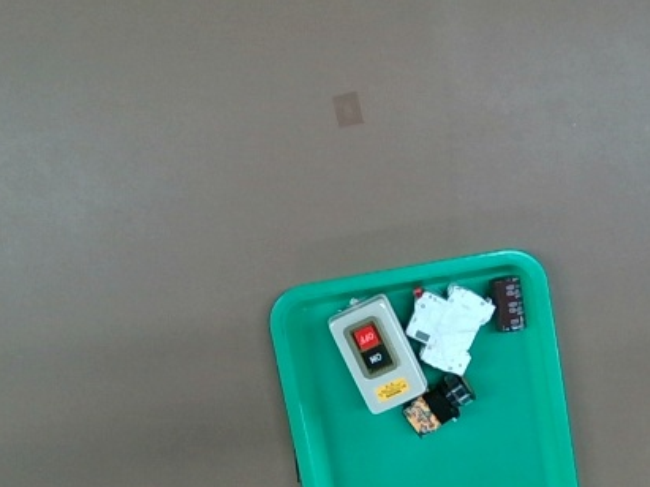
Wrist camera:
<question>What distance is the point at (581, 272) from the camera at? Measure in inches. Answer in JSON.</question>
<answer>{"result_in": 22.7}</answer>
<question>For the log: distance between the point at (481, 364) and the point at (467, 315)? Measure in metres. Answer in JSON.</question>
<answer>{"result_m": 0.064}</answer>
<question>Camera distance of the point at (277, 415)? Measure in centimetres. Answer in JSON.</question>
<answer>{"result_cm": 61.6}</answer>
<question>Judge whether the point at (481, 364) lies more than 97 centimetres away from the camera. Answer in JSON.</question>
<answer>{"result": false}</answer>
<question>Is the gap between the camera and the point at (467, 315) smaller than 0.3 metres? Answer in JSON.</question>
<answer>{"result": false}</answer>
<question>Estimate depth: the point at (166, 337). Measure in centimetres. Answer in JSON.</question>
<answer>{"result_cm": 62.3}</answer>
